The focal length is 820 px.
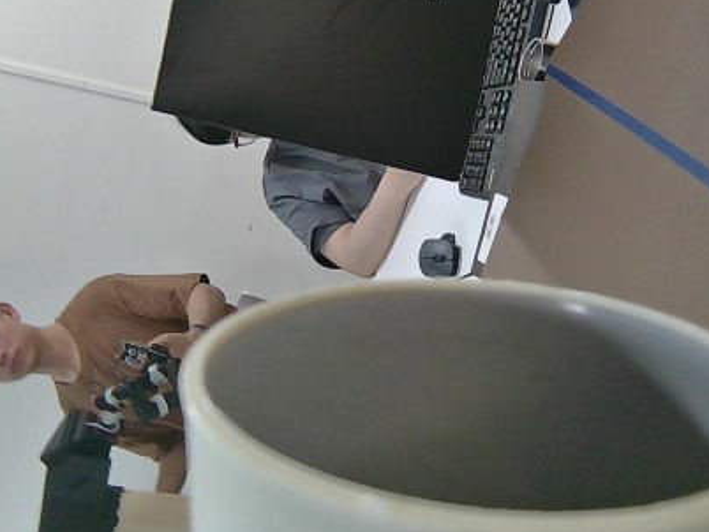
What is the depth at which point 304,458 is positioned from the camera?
0.491ft

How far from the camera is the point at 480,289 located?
0.480 ft

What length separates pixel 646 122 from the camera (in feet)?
1.903

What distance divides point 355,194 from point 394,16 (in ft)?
2.742

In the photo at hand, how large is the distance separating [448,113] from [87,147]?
204.2 centimetres

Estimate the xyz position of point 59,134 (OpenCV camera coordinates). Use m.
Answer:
(-0.930, -0.415, 2.592)

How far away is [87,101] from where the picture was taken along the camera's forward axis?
8.444ft

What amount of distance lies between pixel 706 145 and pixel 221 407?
0.461 m

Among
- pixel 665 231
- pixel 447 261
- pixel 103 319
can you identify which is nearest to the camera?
pixel 665 231

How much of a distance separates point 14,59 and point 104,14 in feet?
0.990

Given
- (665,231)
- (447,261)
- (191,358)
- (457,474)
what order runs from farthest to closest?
(447,261)
(665,231)
(457,474)
(191,358)

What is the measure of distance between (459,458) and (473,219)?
101.3 cm

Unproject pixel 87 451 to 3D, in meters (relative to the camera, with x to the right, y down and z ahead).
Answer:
(-0.512, 0.357, 1.594)

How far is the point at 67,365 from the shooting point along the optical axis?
2.126 metres

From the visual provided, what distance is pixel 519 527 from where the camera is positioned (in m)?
0.084

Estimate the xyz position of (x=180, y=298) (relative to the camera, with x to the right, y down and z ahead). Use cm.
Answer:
(-43.9, 8.2, 208.2)

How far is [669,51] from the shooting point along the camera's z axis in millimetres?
568

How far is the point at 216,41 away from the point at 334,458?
0.661m

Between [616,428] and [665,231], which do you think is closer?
[616,428]

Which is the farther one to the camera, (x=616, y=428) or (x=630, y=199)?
(x=630, y=199)

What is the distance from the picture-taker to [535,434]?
149mm

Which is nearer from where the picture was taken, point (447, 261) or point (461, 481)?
point (461, 481)

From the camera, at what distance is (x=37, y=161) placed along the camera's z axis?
2.606 meters
